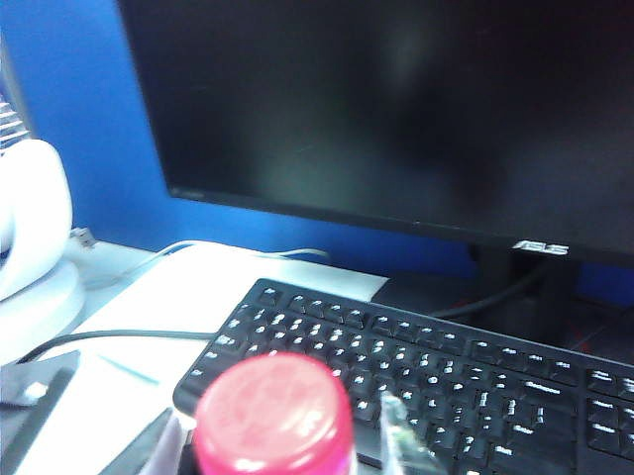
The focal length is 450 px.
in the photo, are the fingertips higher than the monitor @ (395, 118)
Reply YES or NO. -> NO.
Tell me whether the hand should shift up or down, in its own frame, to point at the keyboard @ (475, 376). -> Go down.
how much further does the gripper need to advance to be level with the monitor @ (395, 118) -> 22.6 centimeters ahead.
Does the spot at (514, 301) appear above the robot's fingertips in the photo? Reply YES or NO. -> YES.
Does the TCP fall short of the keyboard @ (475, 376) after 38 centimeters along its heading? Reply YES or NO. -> NO
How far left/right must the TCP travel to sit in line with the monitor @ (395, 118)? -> 5.1 centimeters to the right, approximately.
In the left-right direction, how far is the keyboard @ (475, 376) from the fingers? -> Estimate: 12.1 centimeters to the right.
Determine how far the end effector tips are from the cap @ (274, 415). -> Something like 0.6 centimeters.
